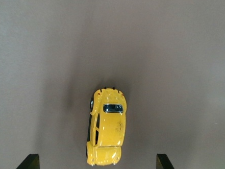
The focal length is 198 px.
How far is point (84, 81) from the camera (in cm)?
25.9
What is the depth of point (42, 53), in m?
0.237
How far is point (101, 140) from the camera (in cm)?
23.8
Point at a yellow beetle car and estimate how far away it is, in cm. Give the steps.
Position in the image: (106, 125)
Opposite edges: (102, 165), (111, 88)
Apparent size = sqrt((111 - 102)^2 + (165 - 88)^2) = 78 px
True size ≈ 10.1 cm
Depth = focal length * true size / apparent size = 198 * 10.1 / 78 = 25.6 cm
